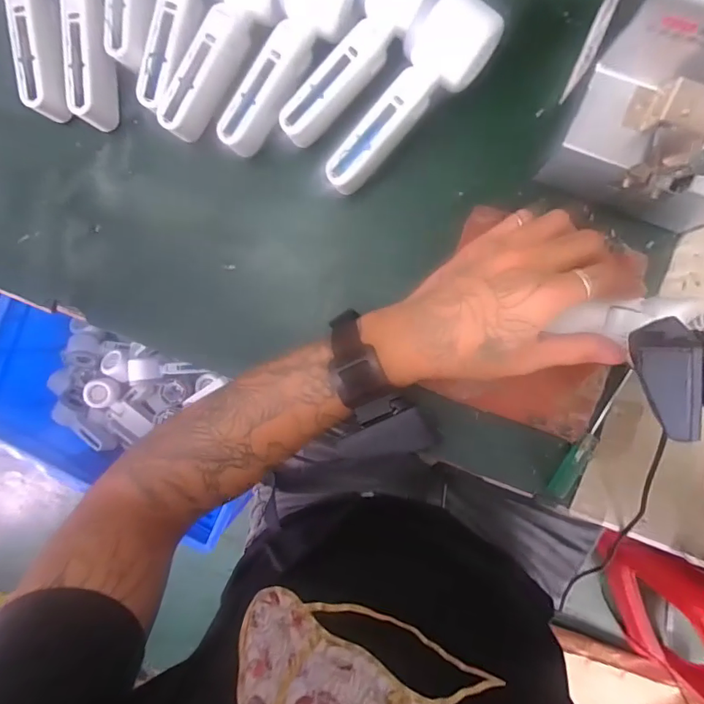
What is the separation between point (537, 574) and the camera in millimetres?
528

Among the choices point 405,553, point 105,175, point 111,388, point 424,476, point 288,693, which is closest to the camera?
point 288,693

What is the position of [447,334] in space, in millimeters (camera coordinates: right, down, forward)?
(60, -12, 300)

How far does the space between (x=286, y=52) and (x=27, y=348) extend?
2.388ft

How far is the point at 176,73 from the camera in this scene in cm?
36.2

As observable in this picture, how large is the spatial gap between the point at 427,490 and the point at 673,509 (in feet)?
0.758

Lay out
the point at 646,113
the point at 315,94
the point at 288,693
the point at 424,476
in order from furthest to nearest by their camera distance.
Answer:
the point at 424,476, the point at 315,94, the point at 646,113, the point at 288,693

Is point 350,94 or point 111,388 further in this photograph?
point 111,388

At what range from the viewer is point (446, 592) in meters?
0.447

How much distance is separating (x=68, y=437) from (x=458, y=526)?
0.793 metres

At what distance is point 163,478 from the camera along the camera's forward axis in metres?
0.321

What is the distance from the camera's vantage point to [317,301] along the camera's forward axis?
42.0 cm

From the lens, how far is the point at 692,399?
259 millimetres

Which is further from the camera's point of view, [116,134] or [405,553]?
[405,553]

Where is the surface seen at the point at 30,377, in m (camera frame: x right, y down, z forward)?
(-0.583, 0.045, 0.838)

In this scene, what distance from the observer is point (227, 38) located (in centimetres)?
35.9

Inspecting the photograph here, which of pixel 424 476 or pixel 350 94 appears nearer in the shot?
pixel 350 94

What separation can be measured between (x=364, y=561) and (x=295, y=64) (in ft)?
1.447

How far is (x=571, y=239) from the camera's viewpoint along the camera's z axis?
11.50 inches

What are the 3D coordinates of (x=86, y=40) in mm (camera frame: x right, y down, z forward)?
(-209, -245, 359)

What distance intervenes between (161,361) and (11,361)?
24.0 centimetres

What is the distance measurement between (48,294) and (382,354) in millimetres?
320

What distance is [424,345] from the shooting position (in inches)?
12.00
